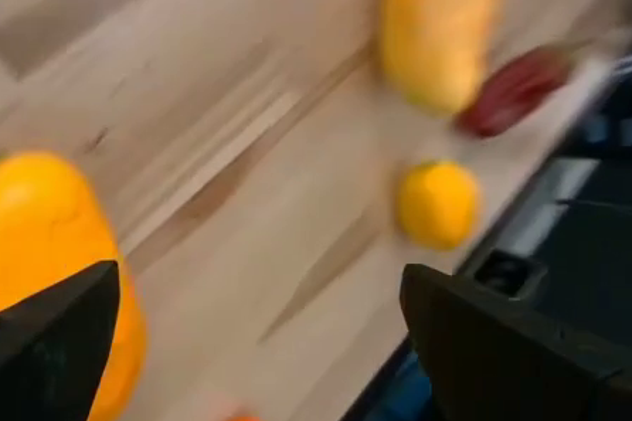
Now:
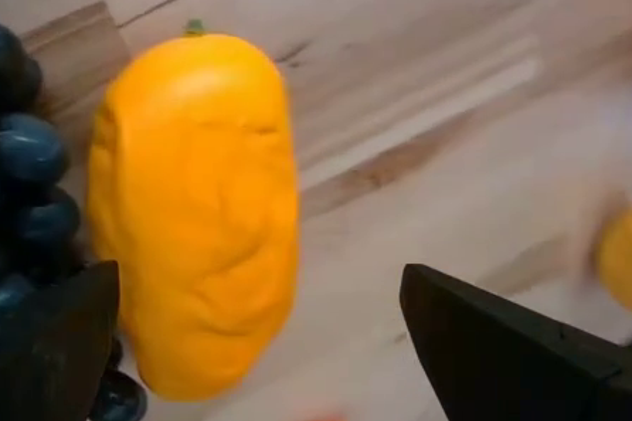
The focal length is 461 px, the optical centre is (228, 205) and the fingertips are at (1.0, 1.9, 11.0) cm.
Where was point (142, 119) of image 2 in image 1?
out of view
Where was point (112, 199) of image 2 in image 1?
out of view
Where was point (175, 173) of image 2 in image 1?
[9, 268]
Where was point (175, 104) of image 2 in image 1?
out of view
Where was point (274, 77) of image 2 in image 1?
[69, 175]
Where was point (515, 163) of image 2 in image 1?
[306, 168]
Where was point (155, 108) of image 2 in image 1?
out of view
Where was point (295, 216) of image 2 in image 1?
[126, 271]
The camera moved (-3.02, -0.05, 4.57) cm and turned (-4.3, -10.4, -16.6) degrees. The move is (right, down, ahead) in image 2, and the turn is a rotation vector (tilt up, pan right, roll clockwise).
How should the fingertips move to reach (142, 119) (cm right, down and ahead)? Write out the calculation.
Same point in image 1: out of view, so can't triangulate
Depth by eye ≈ 10.3 cm
Right of the camera = (x - centre x) * depth / focal length = (142 - 228) * 10.3 / 461 = -1.9 cm
Down from the camera = (y - centre y) * depth / focal length = (119 - 205) * 10.3 / 461 = -1.9 cm
Offset = (right, down, depth) - fingertips = (-1.9, -1.9, 10.3) - (1.0, 1.9, 11.0) = (-2.9, -3.8, -0.7) cm
Between the fingers? no
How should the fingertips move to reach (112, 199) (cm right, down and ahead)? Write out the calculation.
Same point in image 1: out of view, so can't triangulate
Depth by eye ≈ 11.1 cm
Right of the camera = (x - centre x) * depth / focal length = (112 - 228) * 11.1 / 461 = -2.8 cm
Down from the camera = (y - centre y) * depth / focal length = (199 - 205) * 11.1 / 461 = -0.1 cm
Offset = (right, down, depth) - fingertips = (-2.8, -0.1, 11.1) - (1.0, 1.9, 11.0) = (-3.8, -2.0, 0.1) cm
Between the fingers? no
